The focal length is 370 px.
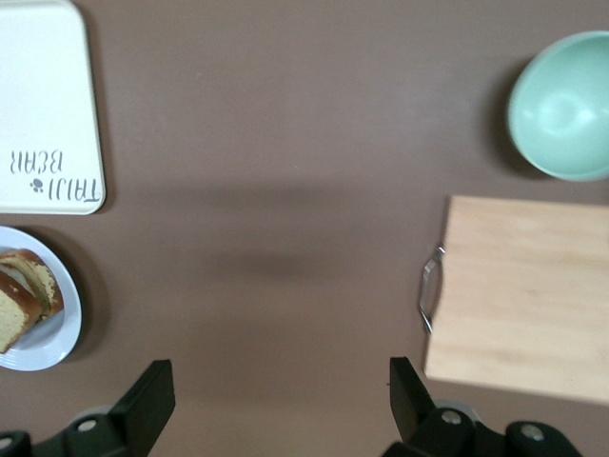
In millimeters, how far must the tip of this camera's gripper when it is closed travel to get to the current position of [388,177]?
319

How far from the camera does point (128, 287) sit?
522mm

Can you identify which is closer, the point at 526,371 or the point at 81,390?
the point at 526,371

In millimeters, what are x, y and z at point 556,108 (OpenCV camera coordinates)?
(267, -130, 389)

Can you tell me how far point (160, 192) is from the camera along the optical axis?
48.3cm

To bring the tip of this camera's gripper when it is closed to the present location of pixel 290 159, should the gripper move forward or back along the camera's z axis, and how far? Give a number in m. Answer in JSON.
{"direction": "forward", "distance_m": 0.285}

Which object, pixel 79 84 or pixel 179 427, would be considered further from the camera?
pixel 179 427

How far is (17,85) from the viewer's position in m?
0.477

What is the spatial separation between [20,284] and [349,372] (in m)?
0.452

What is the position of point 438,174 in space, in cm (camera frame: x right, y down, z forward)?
(15.4, -6.4, 42.9)

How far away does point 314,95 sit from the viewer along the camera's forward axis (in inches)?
16.89

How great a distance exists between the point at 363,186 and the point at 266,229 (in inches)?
5.28

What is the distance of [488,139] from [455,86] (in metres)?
0.070

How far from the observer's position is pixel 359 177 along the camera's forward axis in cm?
44.2

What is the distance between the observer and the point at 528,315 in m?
0.441

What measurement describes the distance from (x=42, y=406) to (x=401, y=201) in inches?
25.61

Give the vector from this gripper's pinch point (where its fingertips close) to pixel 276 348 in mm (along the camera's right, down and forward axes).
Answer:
(-31, 104, 344)

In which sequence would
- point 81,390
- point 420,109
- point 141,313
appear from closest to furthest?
point 420,109 → point 141,313 → point 81,390

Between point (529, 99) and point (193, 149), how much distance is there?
387 mm

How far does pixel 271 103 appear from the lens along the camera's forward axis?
438mm

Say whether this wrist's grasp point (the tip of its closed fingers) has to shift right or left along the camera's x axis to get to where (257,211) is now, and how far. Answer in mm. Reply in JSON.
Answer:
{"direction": "left", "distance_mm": 52}

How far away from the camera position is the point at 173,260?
50.2cm

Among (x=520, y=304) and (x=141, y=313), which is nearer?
(x=520, y=304)

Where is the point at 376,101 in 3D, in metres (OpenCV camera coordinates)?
(0.080, -0.147, 0.421)

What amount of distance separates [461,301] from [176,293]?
0.377 m

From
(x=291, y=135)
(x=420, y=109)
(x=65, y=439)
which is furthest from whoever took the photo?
(x=291, y=135)

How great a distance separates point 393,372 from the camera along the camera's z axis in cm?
14.1
